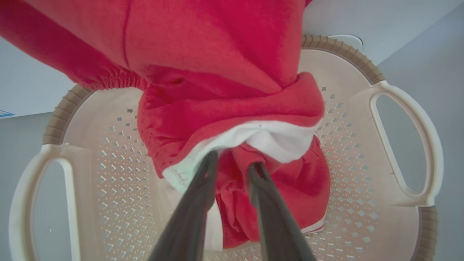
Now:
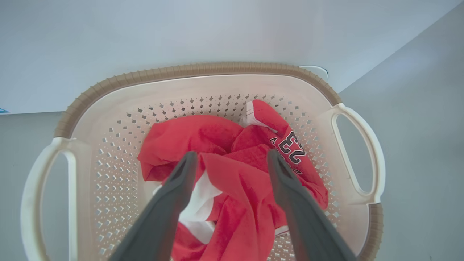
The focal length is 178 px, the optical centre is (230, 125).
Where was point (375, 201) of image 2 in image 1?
[427, 203]
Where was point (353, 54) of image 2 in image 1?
[401, 12]
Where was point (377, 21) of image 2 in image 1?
out of view
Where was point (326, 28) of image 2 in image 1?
out of view
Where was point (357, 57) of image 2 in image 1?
[405, 16]
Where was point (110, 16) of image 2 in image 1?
out of view
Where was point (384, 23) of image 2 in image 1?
out of view
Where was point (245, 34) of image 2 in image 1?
out of view
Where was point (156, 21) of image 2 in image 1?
out of view
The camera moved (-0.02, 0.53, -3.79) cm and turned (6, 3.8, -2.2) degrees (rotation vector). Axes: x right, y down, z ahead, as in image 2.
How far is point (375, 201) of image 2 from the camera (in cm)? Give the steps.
Match in image 1: (427, 203)
Lens distortion: too large to triangulate
Depth by eye ≈ 16.0 cm
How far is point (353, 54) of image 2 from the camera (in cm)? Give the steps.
Match in image 1: (401, 12)
Lens distortion: too large to triangulate
Depth by eye ≈ 20.6 cm
